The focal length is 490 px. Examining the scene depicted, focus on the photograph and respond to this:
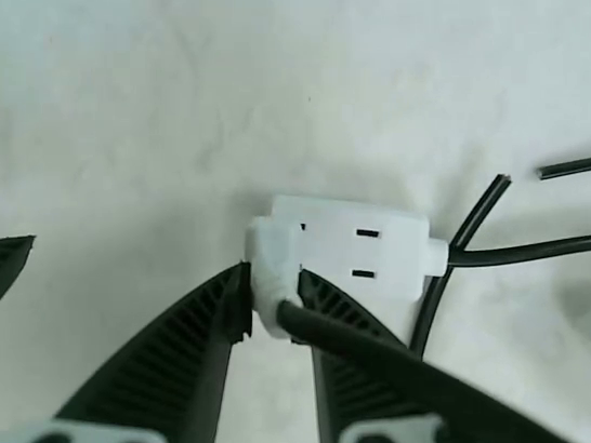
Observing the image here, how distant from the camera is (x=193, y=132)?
15.9cm

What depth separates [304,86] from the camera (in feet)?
0.519

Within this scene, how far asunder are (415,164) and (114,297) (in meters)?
0.108

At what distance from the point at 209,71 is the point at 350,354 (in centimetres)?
10.5

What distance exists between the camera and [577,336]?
16.0 cm

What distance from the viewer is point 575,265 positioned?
6.28 inches

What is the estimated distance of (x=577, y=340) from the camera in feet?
0.525

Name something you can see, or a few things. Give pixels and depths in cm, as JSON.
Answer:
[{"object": "small white two-prong plug", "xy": [267, 271], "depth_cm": 13.1}, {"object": "white outlet socket", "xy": [356, 247], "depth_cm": 15.3}]

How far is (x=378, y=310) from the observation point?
16.2 centimetres

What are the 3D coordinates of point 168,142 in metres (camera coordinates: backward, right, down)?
(-0.159, -0.041, -0.026)

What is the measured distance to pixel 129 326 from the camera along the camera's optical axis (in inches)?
6.34

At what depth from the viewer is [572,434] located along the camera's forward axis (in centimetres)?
16.1

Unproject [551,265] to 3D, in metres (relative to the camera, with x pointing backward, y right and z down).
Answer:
(-0.160, 0.083, 0.014)

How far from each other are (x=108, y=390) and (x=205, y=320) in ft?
0.096

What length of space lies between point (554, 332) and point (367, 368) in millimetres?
99
